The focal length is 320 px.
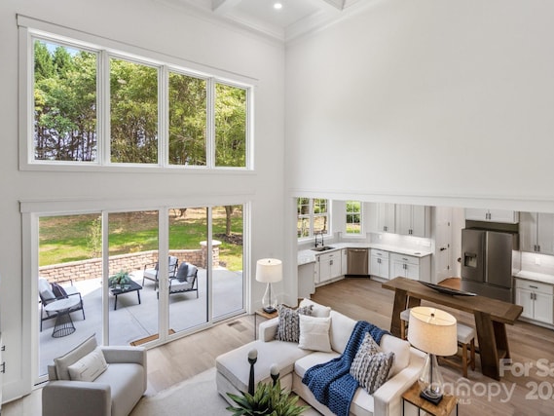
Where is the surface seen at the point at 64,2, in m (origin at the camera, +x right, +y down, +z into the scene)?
(-2.85, -2.77, 4.39)

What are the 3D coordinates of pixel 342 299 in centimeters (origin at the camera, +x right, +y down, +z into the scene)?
(157, 220, 759)

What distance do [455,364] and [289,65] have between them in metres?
6.32

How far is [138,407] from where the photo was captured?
3996 millimetres

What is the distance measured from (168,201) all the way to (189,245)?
0.94 metres

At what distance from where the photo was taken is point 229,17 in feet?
19.3

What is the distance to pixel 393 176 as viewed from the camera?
16.8 ft

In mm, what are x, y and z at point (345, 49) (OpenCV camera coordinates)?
(1243, -2887, 5744)

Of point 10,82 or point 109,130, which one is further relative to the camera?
point 109,130

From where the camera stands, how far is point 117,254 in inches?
200

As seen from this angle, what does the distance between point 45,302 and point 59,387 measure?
1.57 metres

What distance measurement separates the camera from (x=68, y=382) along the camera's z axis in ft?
11.4

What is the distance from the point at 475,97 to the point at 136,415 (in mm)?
5853

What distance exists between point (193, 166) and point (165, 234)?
131 cm

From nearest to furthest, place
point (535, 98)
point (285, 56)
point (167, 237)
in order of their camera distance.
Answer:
point (535, 98) → point (167, 237) → point (285, 56)

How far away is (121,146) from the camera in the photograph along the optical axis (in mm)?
5095

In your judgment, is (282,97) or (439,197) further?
(282,97)

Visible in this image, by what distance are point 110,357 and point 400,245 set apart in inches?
294

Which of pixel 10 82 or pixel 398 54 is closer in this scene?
pixel 10 82

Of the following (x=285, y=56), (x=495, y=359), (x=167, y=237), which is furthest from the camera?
(x=285, y=56)

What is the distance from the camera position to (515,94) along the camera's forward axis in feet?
12.5

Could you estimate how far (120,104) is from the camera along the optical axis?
507 centimetres

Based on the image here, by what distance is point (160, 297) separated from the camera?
18.0 feet
